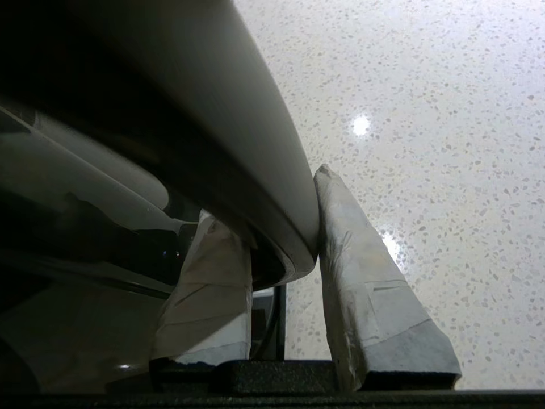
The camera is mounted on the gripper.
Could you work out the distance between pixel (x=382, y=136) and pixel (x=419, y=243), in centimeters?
~9 centimeters

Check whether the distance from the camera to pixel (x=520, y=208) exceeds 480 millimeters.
no

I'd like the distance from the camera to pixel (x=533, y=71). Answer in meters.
~0.31 meters

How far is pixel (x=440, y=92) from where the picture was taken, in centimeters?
~32 centimeters

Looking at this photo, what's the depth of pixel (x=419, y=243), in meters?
~0.26 meters

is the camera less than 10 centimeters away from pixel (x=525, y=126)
no

